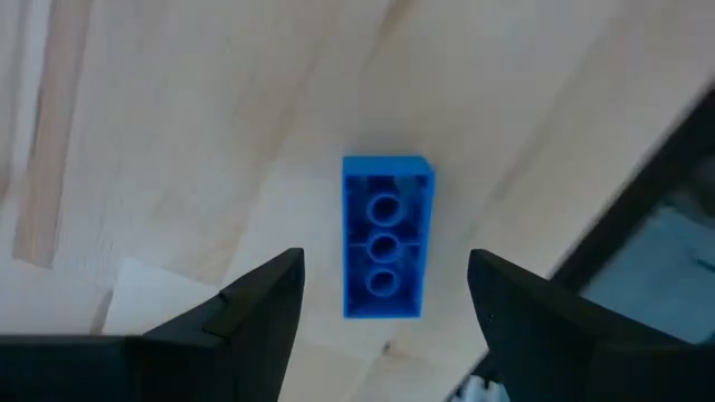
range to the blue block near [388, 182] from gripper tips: 0.040 metres
